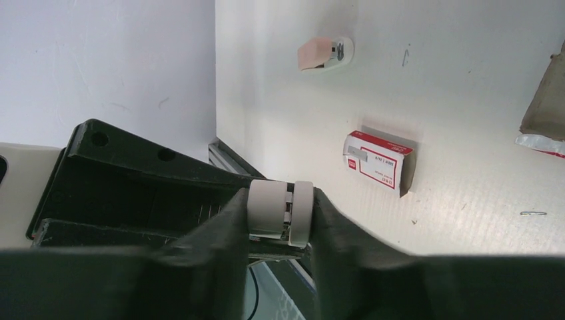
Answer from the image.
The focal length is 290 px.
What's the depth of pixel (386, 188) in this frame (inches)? Pixel (386, 188) has a depth from the camera of 9.6 in.
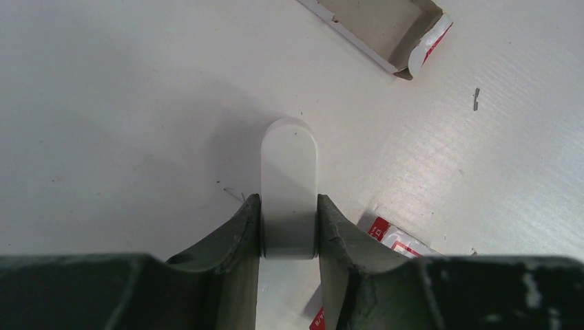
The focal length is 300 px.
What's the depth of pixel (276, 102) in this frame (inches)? Pixel (276, 102) has a depth from the camera of 5.9 in.
